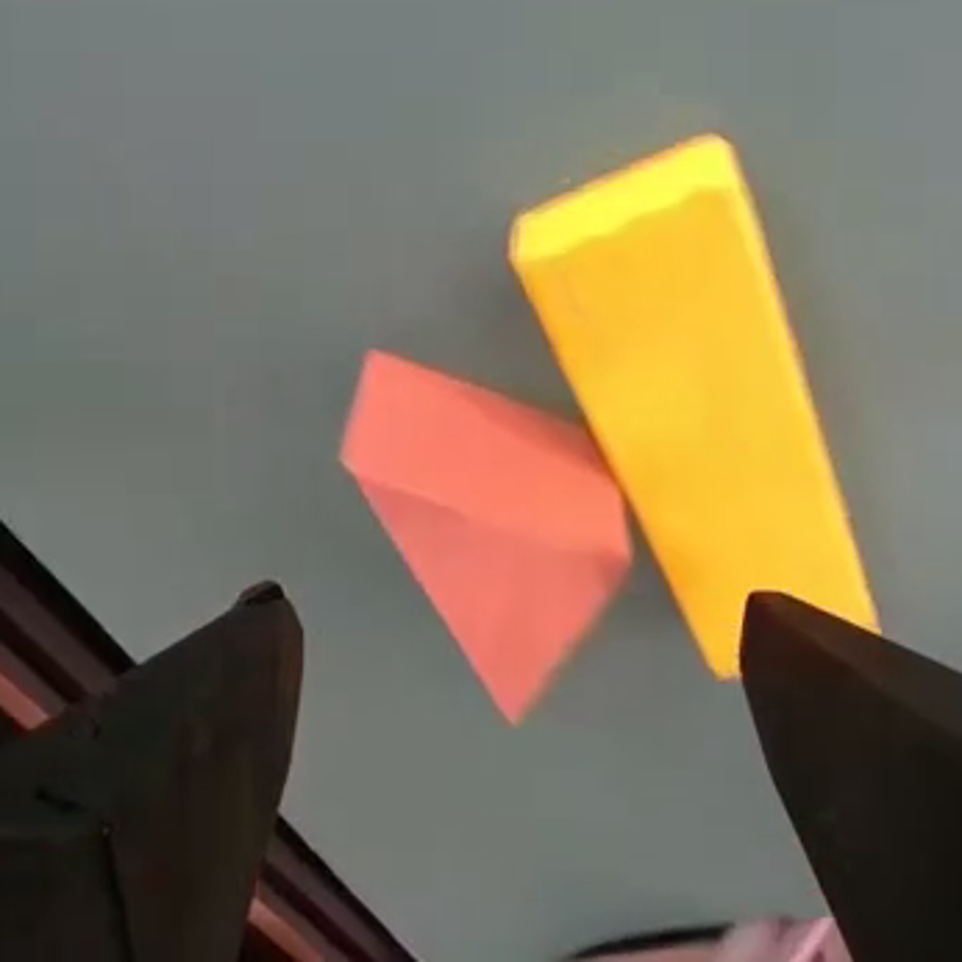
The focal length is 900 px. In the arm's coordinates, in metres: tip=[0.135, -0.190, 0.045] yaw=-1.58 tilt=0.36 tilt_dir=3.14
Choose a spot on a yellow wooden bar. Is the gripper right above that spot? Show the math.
Yellow wooden bar: pixel (693, 401)
Spot straight below the gripper: (516, 501)
Error right in the image: about 0.025 m
Error up in the image: about 0.010 m
Image right, in the arm's axes = (cos(yaw), sin(yaw)) = (cos(-1.58), sin(-1.58)) = (-0.009, -1.000)
Image up, in the arm's axes = (-sin(yaw), cos(yaw)) = (1.000, -0.009)
Move = error right * image right + error up * image up = 0.025 * (-0.009, -1.000) + 0.010 * (1.000, -0.009) = (0.010, -0.025) m
New position = tip + move = (0.135, -0.190) + (0.010, -0.025) = (0.145, -0.215) m
Length of the move = sqrt(0.010^2 + (-0.025)^2) = 0.027 m
Lined up (within 0.02 m)? 0.027 >= 0.02, so no
